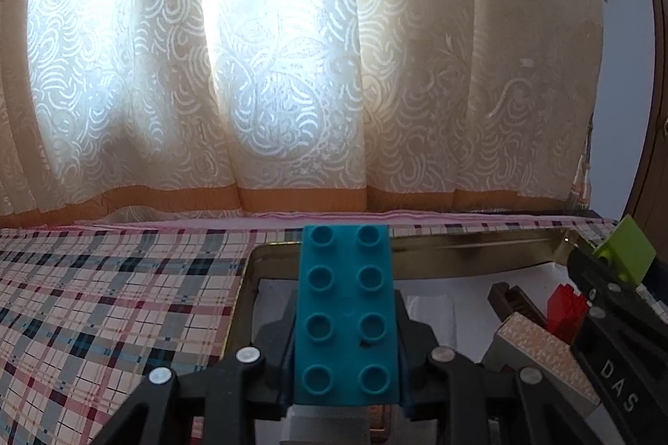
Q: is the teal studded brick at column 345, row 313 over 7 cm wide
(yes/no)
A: no
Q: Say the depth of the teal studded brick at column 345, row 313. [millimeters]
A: 87 mm from the camera.
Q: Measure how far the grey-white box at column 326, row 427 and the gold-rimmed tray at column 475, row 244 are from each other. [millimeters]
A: 181 mm or so.
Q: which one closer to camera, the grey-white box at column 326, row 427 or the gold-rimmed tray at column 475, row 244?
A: the grey-white box
